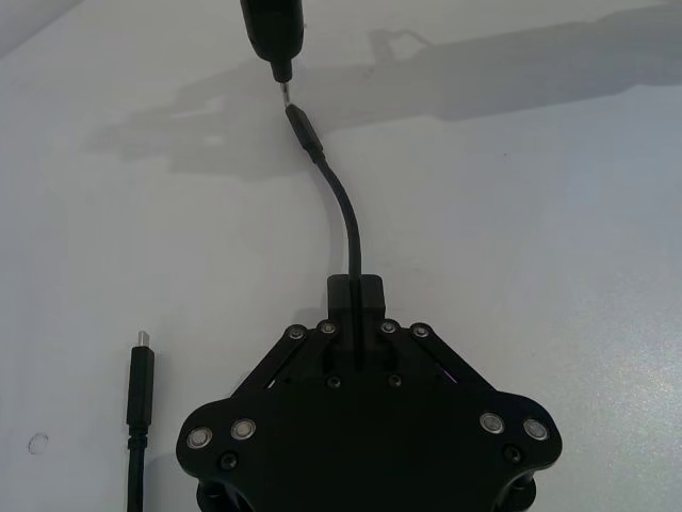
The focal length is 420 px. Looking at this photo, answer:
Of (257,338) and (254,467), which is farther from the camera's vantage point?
(257,338)

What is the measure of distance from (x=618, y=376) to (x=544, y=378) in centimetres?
2.9

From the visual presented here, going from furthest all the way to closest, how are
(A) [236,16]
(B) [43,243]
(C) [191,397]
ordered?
(A) [236,16], (B) [43,243], (C) [191,397]

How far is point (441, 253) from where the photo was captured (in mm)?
203

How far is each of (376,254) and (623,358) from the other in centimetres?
11.4

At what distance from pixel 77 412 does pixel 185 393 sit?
53mm

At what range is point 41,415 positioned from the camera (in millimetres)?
195

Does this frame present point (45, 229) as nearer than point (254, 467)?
No

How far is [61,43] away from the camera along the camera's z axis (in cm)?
34.1

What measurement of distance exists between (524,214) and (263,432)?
16.4cm

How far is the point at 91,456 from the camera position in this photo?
0.596 ft

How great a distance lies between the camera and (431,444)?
0.322 feet

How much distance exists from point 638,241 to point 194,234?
0.22 meters

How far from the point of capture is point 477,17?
10.86 inches

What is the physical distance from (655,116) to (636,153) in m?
0.03

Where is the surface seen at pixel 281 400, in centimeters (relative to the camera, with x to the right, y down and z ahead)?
(-1.5, 3.8, 11.1)

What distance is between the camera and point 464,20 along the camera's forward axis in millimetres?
276

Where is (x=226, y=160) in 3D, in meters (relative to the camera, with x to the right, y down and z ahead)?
(-0.069, -0.059, 0.253)

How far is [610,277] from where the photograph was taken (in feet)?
0.61

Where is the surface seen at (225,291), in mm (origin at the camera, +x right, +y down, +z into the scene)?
(-59, 17, 217)

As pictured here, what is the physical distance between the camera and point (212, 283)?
0.22m

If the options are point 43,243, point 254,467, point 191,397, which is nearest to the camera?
point 254,467

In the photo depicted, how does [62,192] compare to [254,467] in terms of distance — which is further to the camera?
[62,192]
